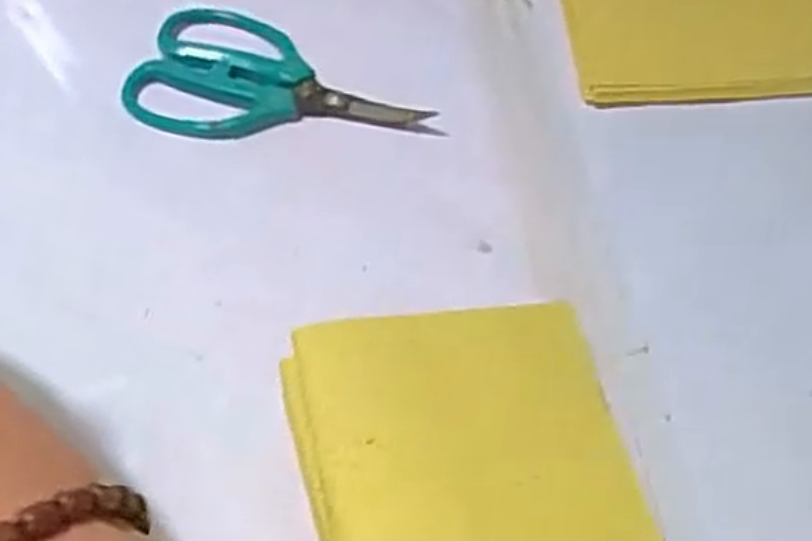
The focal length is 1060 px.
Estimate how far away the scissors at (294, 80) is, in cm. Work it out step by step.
Edge pixels: (125, 109), (435, 111)
True span across the line of sight: about 15.6 cm
Span in pixels = sqrt((435 - 125)^2 + (111 - 109)^2) = 310 px
Distance = focal length * true span / span in pixels = 1060 * 15.6 / 310 = 53.3 cm
